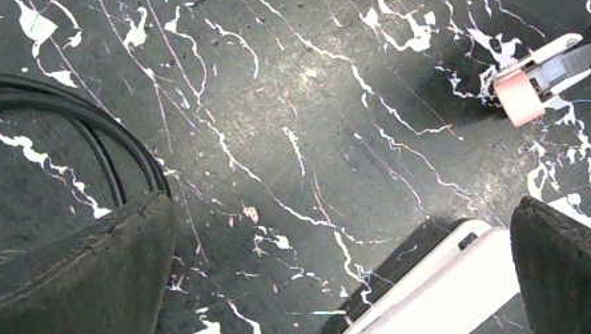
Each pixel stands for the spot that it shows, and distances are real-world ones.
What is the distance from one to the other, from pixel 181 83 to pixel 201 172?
0.047 m

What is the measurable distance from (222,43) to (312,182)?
0.088m

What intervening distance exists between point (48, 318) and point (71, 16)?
24.3cm

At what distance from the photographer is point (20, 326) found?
85 millimetres

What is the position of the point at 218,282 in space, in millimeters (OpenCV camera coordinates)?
(-38, 59, 303)

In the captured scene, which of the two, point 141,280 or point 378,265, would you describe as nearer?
point 141,280

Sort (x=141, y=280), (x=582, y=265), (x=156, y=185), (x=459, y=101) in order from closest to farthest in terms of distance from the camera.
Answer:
1. (x=582, y=265)
2. (x=141, y=280)
3. (x=156, y=185)
4. (x=459, y=101)

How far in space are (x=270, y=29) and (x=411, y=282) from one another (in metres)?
0.155

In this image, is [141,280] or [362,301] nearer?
[141,280]

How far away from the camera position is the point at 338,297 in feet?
1.010

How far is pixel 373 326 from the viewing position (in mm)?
279

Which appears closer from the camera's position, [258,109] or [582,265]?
[582,265]

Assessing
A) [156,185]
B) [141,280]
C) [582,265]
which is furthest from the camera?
[156,185]

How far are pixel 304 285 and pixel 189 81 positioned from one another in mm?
122

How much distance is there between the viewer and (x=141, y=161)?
29.4cm

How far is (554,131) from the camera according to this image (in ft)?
1.051

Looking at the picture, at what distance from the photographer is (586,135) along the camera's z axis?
322 millimetres

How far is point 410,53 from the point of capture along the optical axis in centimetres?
31.5

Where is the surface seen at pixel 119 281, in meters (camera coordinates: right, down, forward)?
(-0.035, 0.023, 0.119)

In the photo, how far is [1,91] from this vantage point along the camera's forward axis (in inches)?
11.35

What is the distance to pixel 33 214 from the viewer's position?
0.973 ft

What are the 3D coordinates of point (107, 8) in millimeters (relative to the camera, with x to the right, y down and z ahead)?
(-96, -82, 302)

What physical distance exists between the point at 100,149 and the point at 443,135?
0.592ft
